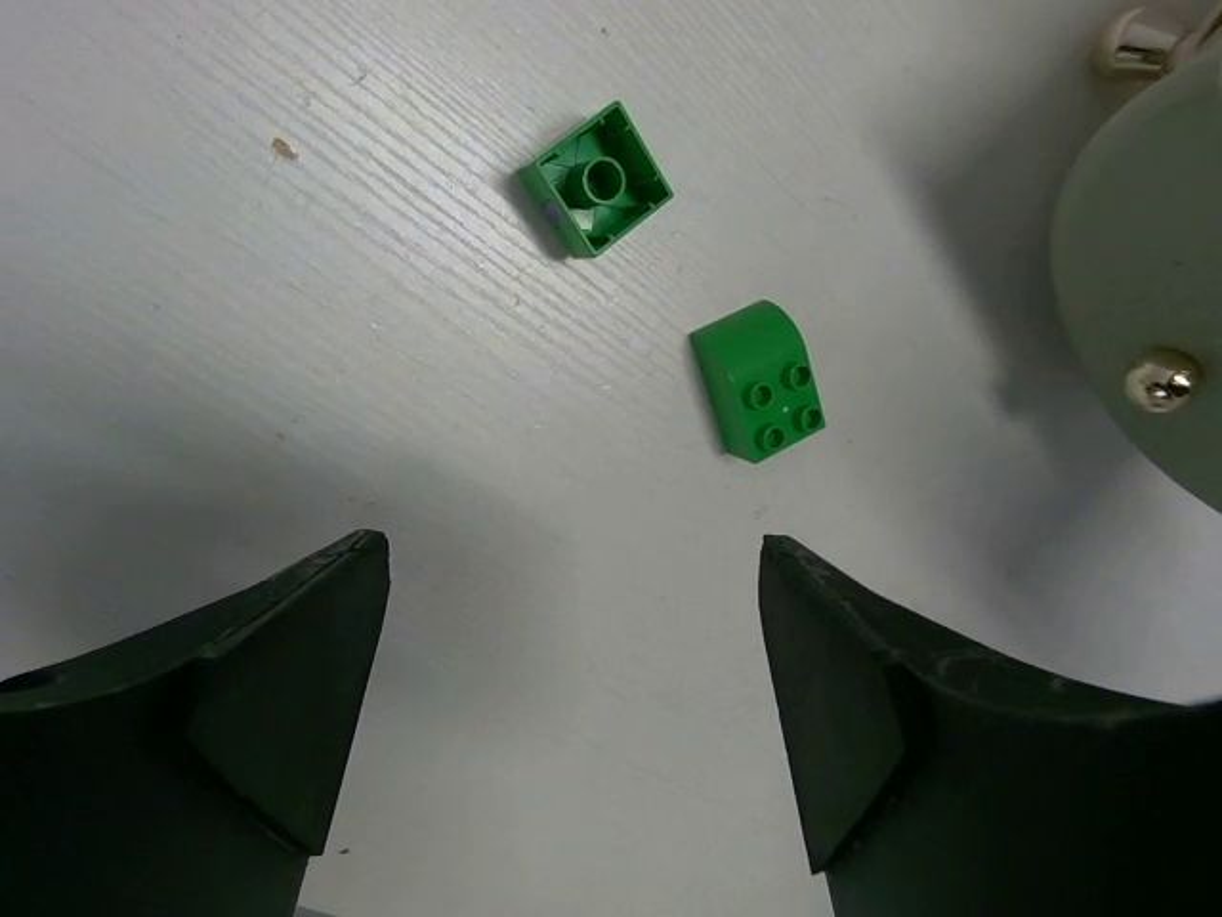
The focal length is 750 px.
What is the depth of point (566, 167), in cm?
22.2
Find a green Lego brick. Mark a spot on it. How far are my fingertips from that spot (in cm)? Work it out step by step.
Where the fingertips would meet: at (569, 550), depth ≈ 14.9 cm
Green Lego brick: at (596, 182), depth ≈ 22.3 cm
Forward = object depth - fingertip depth = 22.3 - 14.9 = 7.4 cm
Right of the fingertips ≈ 0.5 cm
Down from the fingertips ≈ -10.1 cm
Total distance = sqrt(forward^2 + right^2 + down^2) = sqrt(7.4^2 + 0.5^2 + (-10.1)^2) = 12.5 cm
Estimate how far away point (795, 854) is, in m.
0.337
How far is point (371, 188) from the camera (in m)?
0.212
